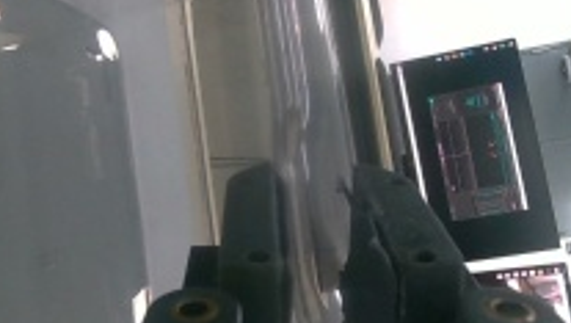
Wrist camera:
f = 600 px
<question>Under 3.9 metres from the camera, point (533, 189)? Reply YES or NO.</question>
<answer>YES</answer>
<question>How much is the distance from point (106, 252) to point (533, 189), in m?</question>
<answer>Best guess: 1.589 metres.</answer>
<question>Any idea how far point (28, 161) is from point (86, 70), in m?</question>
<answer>About 0.067 metres apart.</answer>
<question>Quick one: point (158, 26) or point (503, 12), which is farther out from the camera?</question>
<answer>That would be point (503, 12).</answer>
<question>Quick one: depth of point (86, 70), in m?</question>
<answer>Approximately 0.270 metres.</answer>
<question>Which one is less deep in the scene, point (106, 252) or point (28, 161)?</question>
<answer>Point (28, 161) is the nearer one.</answer>
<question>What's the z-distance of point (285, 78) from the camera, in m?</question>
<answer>0.098 metres from the camera.</answer>
